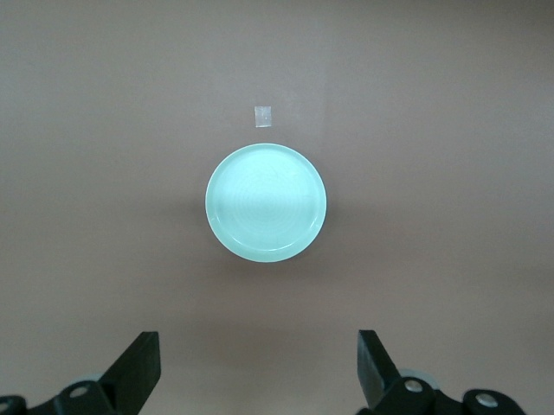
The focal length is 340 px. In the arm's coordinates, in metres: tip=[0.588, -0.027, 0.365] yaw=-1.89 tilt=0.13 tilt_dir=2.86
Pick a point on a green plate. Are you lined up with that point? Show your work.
Green plate: at (266, 203)
Spot straight below the gripper: (271, 199)
Offset right in the picture ≈ -0.009 m
Offset up in the picture ≈ -0.006 m
Picture right, in the arm's axes = (cos(yaw), sin(yaw)) = (cos(-1.89), sin(-1.89)) = (-0.314, -0.949)
Picture up, in the arm's axes = (-sin(yaw), cos(yaw)) = (0.949, -0.314)
Move = offset right * picture right + offset up * picture up = -0.009 * (-0.314, -0.949) + (-0.006) * (0.949, -0.314) = (-0.003, 0.010) m
Target = tip + move = (0.588, -0.027) + (-0.003, 0.010) = (0.585, -0.017) m
Distance to move = sqrt((-0.003)^2 + 0.010^2) = 0.010 m
Lined up (within 0.02 m)? 0.010 < 0.02, so yes
